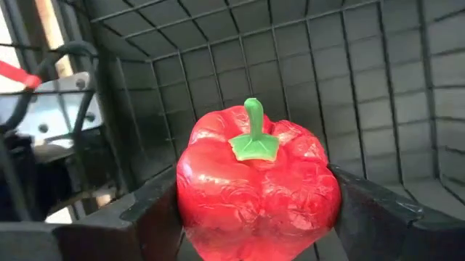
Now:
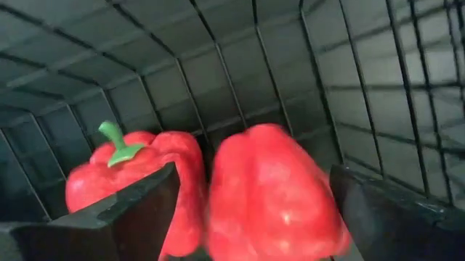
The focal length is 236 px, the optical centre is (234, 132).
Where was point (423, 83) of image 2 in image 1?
out of view
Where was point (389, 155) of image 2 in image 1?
out of view
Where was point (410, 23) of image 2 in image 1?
out of view
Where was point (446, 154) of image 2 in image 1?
out of view
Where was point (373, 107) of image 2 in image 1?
out of view
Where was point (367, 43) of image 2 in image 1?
out of view
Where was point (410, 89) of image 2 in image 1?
out of view
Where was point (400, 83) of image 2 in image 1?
out of view
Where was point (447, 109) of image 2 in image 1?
out of view
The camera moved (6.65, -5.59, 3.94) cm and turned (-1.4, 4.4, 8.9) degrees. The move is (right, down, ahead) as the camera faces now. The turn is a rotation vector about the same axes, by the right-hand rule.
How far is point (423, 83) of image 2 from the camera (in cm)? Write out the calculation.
In image 1: out of view, so can't triangulate
Depth ≈ 15.3 cm
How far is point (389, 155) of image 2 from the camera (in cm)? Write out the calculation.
In image 1: out of view, so can't triangulate
Depth ≈ 16.5 cm
